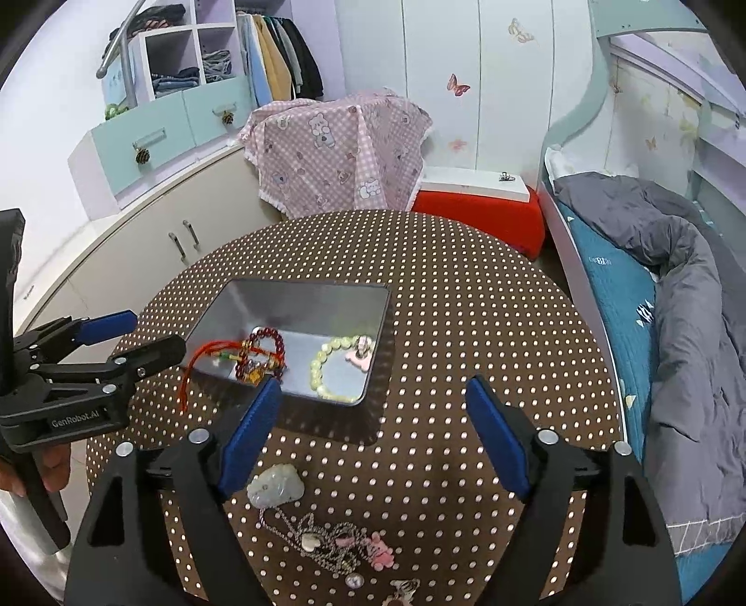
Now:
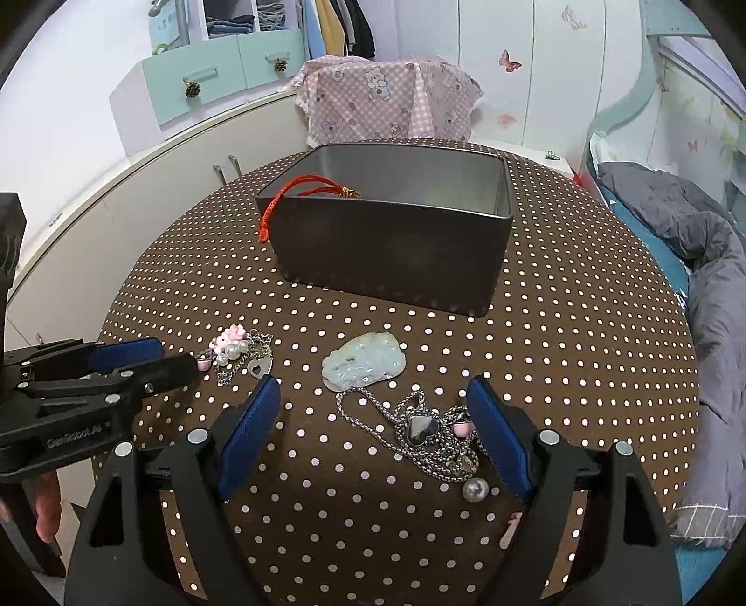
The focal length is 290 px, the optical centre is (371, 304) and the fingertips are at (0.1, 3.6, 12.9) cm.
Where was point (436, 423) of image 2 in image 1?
[321, 539]
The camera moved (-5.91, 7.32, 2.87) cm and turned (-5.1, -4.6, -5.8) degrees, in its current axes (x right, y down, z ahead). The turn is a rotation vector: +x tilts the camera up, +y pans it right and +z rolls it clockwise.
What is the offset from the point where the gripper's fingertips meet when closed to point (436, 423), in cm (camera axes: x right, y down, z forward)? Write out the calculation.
Match in image 1: (321, 539)
Lens distortion: too large to triangulate
Depth ≈ 11.2 cm
Right of the camera ≈ 2.7 cm
Down from the camera ≈ 5.0 cm
Offset = (right, down, depth) − fingertips = (2.7, 5.0, 11.2) − (0.1, 3.6, 12.9) = (2.6, 1.4, -1.7) cm
Is that point where the fingertips would close? maybe
